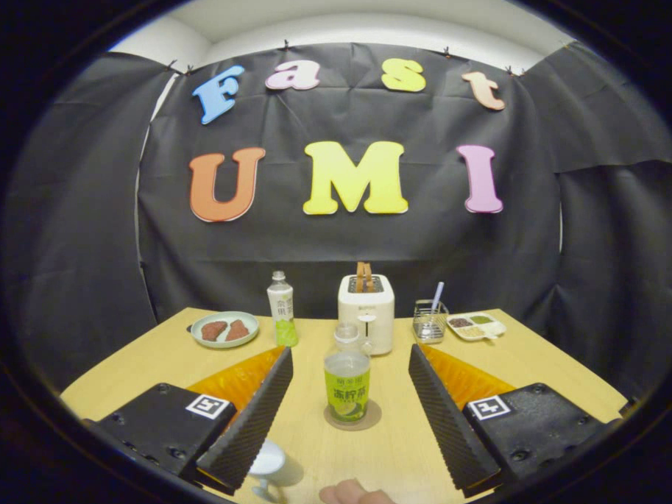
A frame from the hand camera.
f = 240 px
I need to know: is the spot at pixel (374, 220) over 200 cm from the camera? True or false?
False.
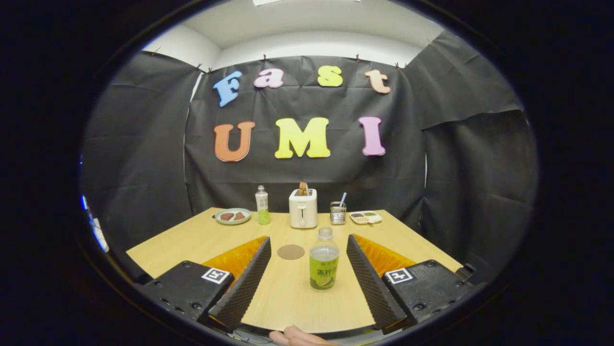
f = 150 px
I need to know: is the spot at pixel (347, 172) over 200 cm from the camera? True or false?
False.
